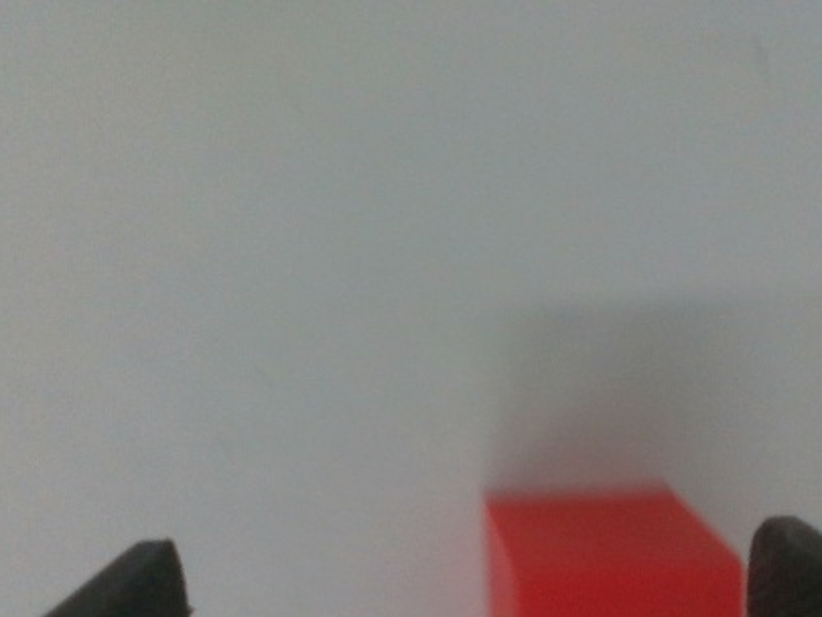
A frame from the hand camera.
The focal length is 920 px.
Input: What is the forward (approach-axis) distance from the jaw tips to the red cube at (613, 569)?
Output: Approximately 5.4 centimeters.
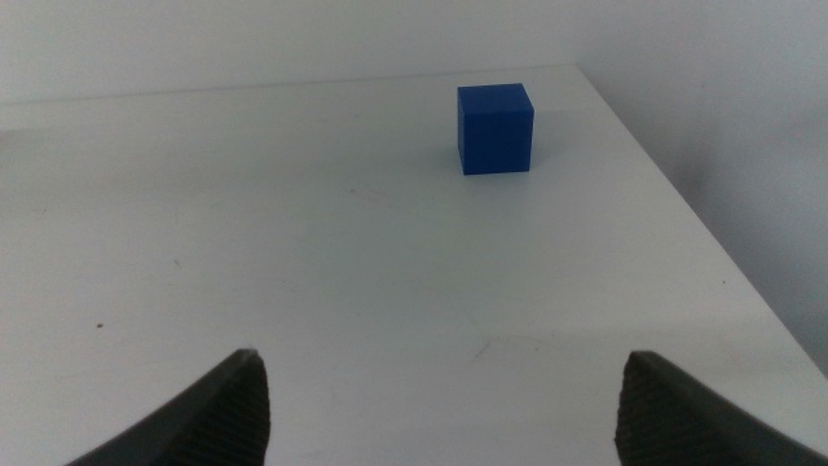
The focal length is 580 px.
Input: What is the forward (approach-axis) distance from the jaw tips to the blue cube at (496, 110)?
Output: Approximately 32.7 centimeters.
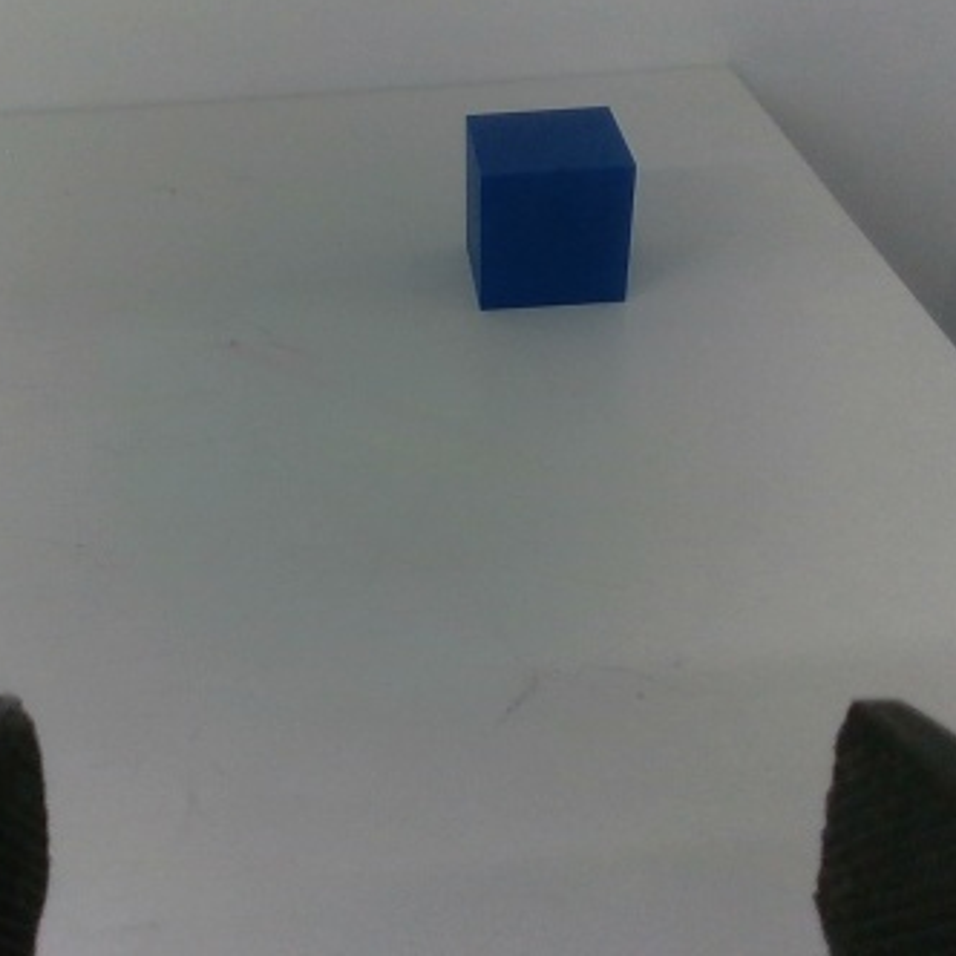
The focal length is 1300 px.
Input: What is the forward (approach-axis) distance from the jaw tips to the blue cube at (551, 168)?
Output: Approximately 32.6 centimeters.
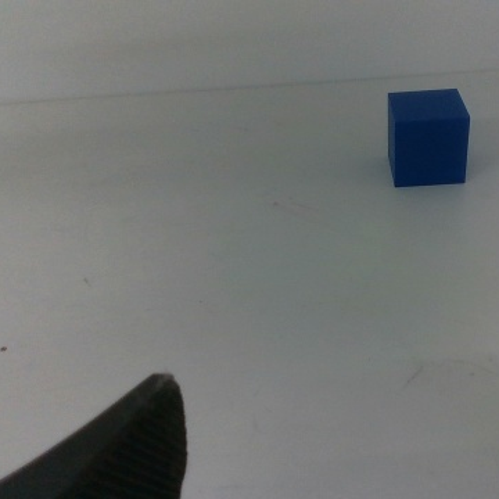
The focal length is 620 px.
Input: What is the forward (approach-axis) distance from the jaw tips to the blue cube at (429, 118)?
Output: Approximately 32.7 centimeters.
